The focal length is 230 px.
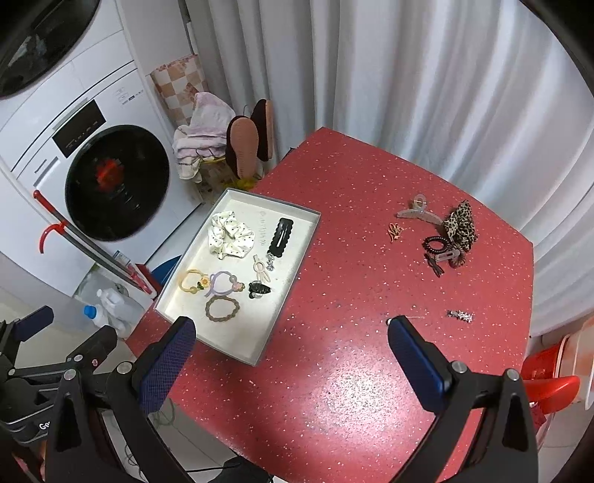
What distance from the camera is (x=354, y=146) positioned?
57.3 cm

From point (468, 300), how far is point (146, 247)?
127.1 centimetres

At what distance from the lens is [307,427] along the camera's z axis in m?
0.282

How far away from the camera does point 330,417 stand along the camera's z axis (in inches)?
11.33

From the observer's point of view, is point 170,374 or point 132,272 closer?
point 170,374

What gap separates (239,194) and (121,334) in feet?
3.150

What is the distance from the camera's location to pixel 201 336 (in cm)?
35.7

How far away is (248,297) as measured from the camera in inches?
15.21

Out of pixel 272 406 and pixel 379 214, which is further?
pixel 379 214

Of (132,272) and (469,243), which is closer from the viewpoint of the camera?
(469,243)

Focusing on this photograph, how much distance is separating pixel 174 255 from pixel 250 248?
0.843 meters

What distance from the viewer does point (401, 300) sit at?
368 mm

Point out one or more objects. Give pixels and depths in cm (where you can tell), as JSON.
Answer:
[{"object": "small orange clip", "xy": [395, 232], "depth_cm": 42.9}, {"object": "red table", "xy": [352, 193], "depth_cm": 48.9}, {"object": "shallow grey tray", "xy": [297, 256], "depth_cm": 41.9}, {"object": "leopard scrunchie", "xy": [460, 224], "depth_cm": 39.5}, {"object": "silver clip", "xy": [460, 315], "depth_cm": 33.4}, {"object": "red stool", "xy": [551, 383]}]

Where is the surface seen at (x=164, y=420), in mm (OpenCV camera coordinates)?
(-561, 740, 702)

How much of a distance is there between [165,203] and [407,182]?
3.314 ft

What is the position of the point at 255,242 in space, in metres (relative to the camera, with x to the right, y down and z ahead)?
(-0.068, -0.022, 0.436)

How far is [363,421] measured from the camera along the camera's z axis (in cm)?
27.9

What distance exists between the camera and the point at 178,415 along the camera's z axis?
2.370ft
